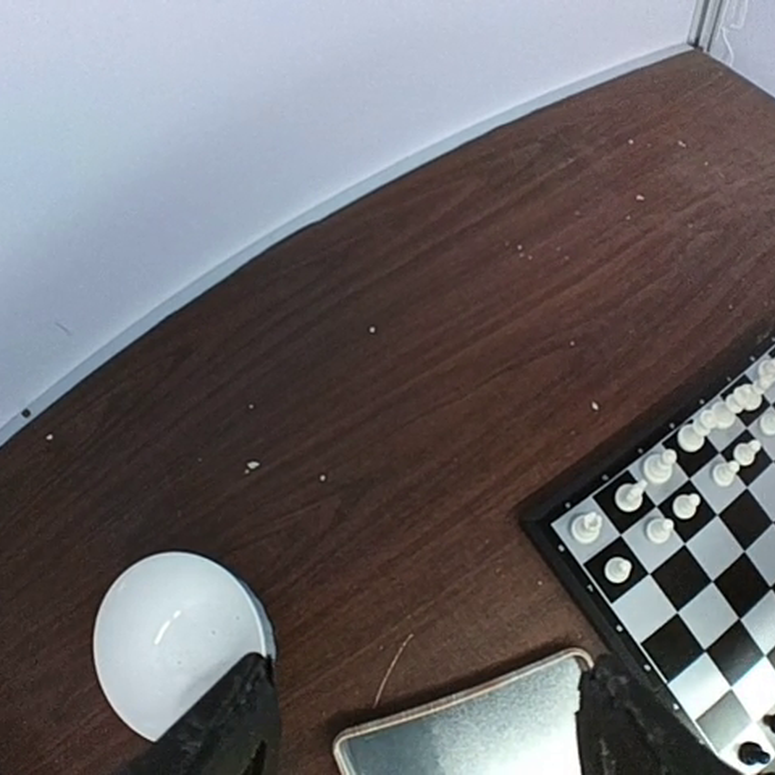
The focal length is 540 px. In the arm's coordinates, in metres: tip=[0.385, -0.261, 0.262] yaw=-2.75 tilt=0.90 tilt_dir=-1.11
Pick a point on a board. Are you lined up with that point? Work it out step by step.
Board: pixel (772, 593)
Spot straight below the gripper: (462, 666)
Error right in the picture ~ 0.207 m
Error up in the picture ~ 0.027 m
Picture right, in the arm's axes = (cos(yaw), sin(yaw)) = (cos(-2.75), sin(-2.75)) = (-0.924, -0.382)
Picture up, in the arm's axes = (-sin(yaw), cos(yaw)) = (0.382, -0.924)
Move = error right * picture right + error up * picture up = 0.207 * (-0.924, -0.382) + 0.027 * (0.382, -0.924) = (-0.181, -0.104) m
Target = tip + move = (0.385, -0.261) + (-0.181, -0.104) = (0.204, -0.365) m
Distance to move = sqrt((-0.181)**2 + (-0.104)**2) = 0.209 m
Lined up (within 0.02 m)? 0.209 >= 0.02, so no
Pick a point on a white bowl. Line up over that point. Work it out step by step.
White bowl: pixel (176, 620)
Spot straight below the gripper: (462, 666)
Error right in the picture ~ -0.185 m
Error up in the picture ~ 0.019 m
Picture right, in the arm's axes = (cos(yaw), sin(yaw)) = (cos(-2.75), sin(-2.75)) = (-0.924, -0.382)
Picture up, in the arm's axes = (-sin(yaw), cos(yaw)) = (0.382, -0.924)
Move = error right * picture right + error up * picture up = -0.185 * (-0.924, -0.382) + 0.019 * (0.382, -0.924) = (0.178, 0.053) m
Target = tip + move = (0.385, -0.261) + (0.178, 0.053) = (0.563, -0.208) m
Distance to move = sqrt(0.178**2 + 0.053**2) = 0.186 m
Already lined up (within 0.02 m)? 0.186 >= 0.02, so no
